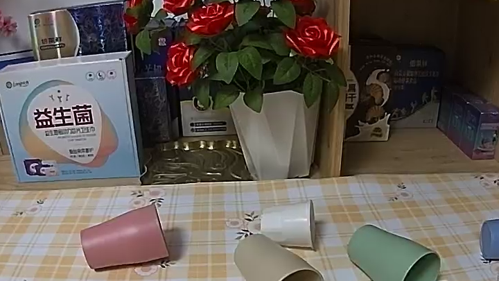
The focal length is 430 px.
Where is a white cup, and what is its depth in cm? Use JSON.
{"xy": [288, 225], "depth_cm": 54.1}
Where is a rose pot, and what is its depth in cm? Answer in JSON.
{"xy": [276, 137], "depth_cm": 71.7}
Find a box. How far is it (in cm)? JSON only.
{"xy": [68, 112], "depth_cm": 74.9}
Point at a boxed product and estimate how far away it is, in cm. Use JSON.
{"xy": [469, 121], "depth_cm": 85.5}
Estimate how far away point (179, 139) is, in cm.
96.9
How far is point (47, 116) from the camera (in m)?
0.747
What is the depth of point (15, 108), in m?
0.734
